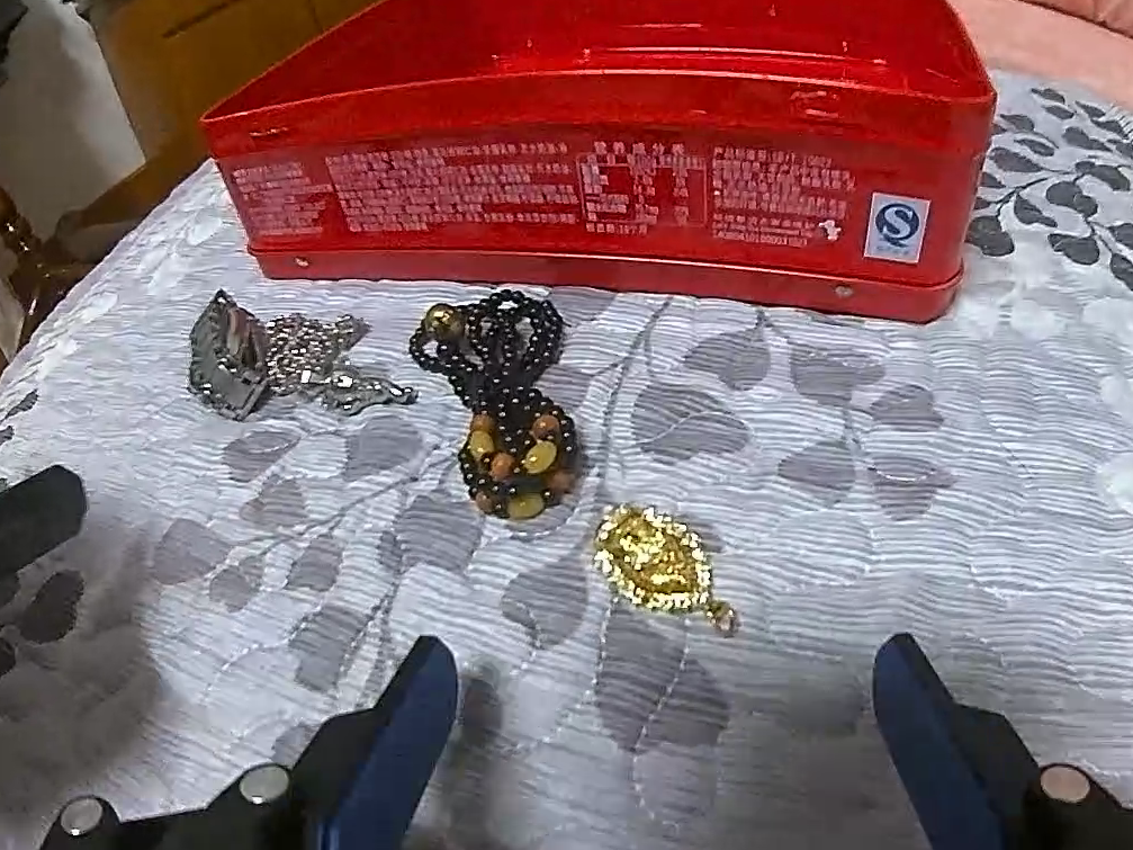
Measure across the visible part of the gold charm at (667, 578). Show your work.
Physical size ≈ 1.8 cm
Edges: (654, 610), (688, 528)
Size in pixels = √((688 - 654)² + (610 - 528)²) = 89 px
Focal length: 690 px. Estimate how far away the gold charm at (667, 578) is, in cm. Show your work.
Depth = focal length · physical size / size in pixels = 690 · 1.8 / 89 = 14.0 cm
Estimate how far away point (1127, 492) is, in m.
0.144
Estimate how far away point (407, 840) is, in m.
0.109
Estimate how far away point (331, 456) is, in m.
0.167
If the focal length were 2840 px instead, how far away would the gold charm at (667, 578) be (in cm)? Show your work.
Depth = focal length · physical size / size in pixels = 2840 · 1.8 / 89 = 57.4 cm
